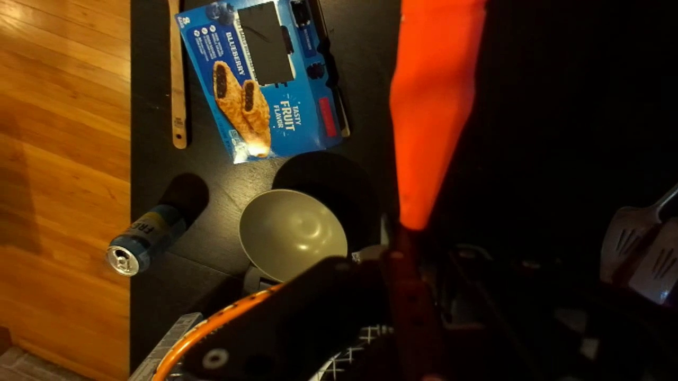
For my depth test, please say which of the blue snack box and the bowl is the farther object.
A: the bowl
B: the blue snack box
A
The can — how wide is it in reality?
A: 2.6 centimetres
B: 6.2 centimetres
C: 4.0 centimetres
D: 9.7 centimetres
B
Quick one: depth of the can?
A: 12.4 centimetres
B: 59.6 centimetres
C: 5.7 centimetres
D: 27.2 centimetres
B
